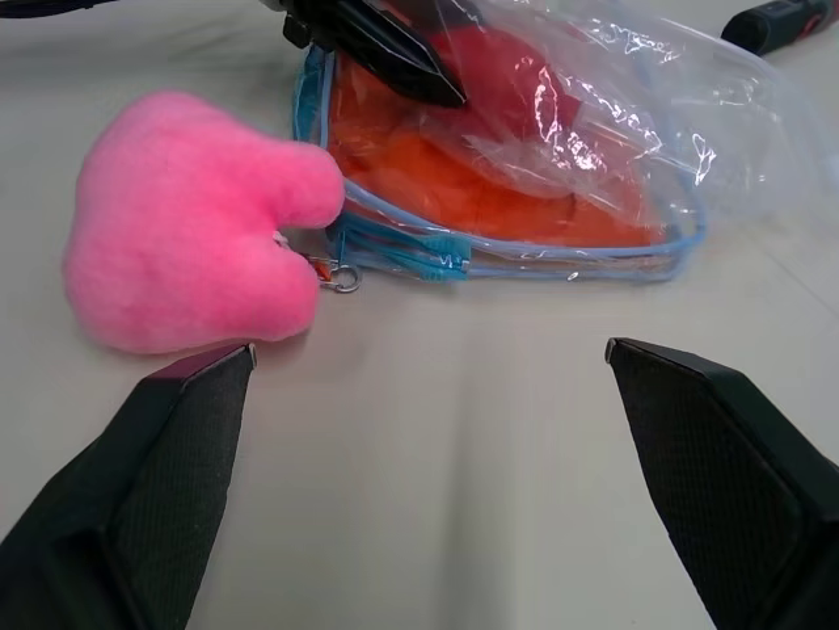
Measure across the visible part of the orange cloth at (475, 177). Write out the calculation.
Physical span ≈ 14.7 cm
Edges: (330, 116), (637, 246)
Span in the image = sqrt((637 - 330)^2 + (246 - 116)^2) = 333 px
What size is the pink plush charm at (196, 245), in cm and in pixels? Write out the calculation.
Physical span ≈ 7.8 cm
Edges: (170, 350), (229, 116)
Span in the image = sqrt((229 - 170)^2 + (350 - 116)^2) = 241 px
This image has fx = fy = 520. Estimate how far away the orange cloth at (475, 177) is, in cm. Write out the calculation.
Depth = focal length * physical span / span in the image = 520 * 14.7 / 333 = 23.0 cm
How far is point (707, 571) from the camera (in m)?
0.071
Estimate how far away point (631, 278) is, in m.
0.224
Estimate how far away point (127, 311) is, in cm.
15.4
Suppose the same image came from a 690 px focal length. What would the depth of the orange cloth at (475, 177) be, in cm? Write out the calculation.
Depth = focal length * physical span / span in the image = 690 * 14.7 / 333 = 30.5 cm
